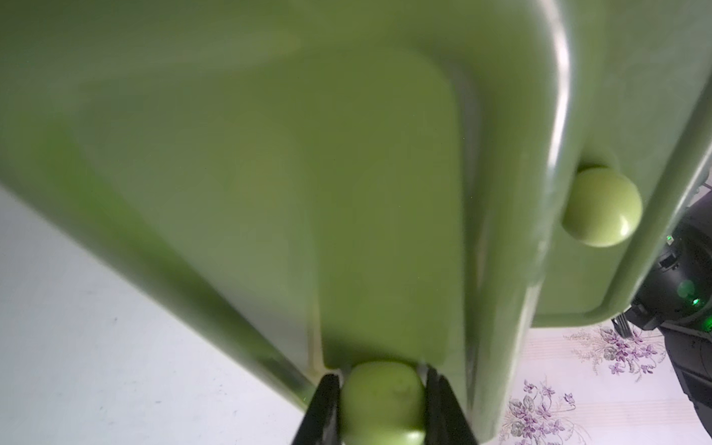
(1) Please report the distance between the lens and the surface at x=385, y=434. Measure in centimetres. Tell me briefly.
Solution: The surface at x=385, y=434 is at a depth of 8.2 centimetres.
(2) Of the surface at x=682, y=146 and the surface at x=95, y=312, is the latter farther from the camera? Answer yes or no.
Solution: yes
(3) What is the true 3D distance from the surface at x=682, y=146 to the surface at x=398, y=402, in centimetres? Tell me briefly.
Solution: Between the surface at x=682, y=146 and the surface at x=398, y=402, the distance is 8.9 centimetres.
